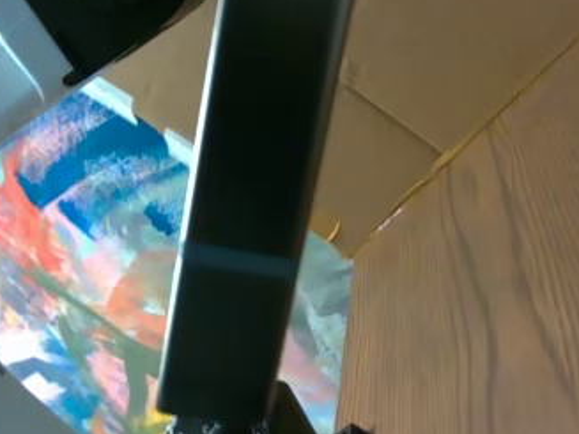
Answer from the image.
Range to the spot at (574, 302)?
43.2 cm
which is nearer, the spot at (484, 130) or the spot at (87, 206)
the spot at (484, 130)
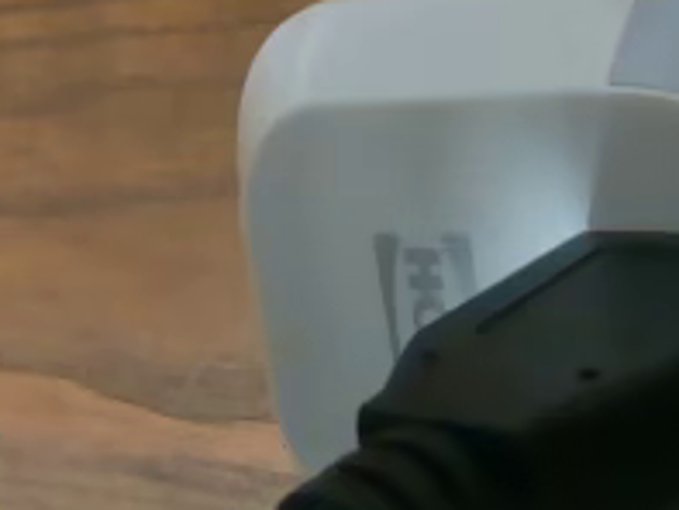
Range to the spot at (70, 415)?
21.6 cm
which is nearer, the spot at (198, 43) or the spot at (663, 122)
the spot at (663, 122)
